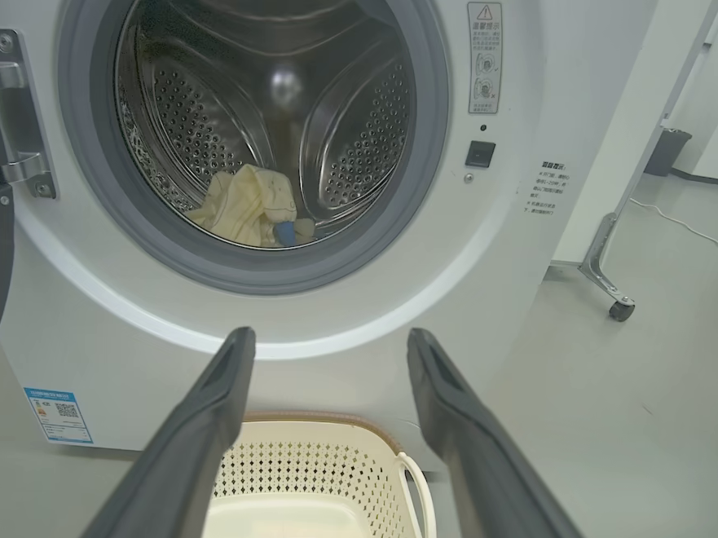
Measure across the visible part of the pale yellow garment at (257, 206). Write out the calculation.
Real span ≈ 12.6 cm
Edge pixels: (207, 190), (294, 219)
Apparent span = sqrt((294 - 207)^2 + (219 - 190)^2) = 92 px
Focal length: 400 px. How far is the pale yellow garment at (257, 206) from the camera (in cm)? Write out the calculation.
Distance from the camera = focal length * real span / apparent span = 400 * 12.6 / 92 = 54.8 cm
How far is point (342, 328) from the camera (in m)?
0.43
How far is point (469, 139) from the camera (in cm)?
32.5
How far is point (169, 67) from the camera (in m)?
0.60
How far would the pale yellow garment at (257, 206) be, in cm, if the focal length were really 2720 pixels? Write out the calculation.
Distance from the camera = focal length * real span / apparent span = 2720 * 12.6 / 92 = 372.5 cm
